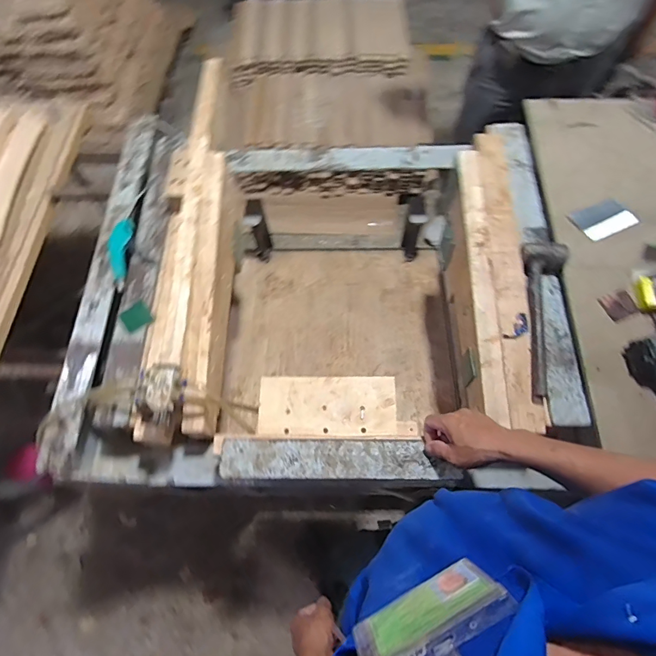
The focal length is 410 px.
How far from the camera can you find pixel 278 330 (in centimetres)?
130.7

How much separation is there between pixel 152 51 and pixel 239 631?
8.392 ft

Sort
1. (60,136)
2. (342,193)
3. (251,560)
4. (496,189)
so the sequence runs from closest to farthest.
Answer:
(496,189) → (60,136) → (251,560) → (342,193)

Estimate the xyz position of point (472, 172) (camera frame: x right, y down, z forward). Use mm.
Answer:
(287, -308, 819)

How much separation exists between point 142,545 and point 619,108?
181.2 cm

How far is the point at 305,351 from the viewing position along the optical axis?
4.161 ft

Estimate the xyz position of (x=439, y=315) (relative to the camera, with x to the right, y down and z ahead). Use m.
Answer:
(0.355, -0.039, 1.316)

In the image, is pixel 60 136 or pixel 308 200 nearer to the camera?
pixel 60 136

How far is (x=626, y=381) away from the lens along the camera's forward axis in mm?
687

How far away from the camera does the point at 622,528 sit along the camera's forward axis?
267mm

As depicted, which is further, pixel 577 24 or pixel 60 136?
pixel 60 136

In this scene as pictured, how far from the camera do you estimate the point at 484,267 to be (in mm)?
768

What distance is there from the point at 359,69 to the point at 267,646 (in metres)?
2.24

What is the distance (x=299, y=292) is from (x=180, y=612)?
1.08 metres

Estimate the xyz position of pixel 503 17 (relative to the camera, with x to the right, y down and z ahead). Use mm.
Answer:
(428, -757, 1004)

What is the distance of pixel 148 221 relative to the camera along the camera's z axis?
88.2 cm

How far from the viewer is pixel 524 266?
0.77m

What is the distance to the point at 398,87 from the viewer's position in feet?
5.47

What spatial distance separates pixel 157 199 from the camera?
0.90 meters

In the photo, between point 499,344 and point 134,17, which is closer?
point 499,344

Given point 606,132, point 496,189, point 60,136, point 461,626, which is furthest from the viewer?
point 60,136

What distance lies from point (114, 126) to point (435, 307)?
5.614 ft

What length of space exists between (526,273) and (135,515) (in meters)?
1.41
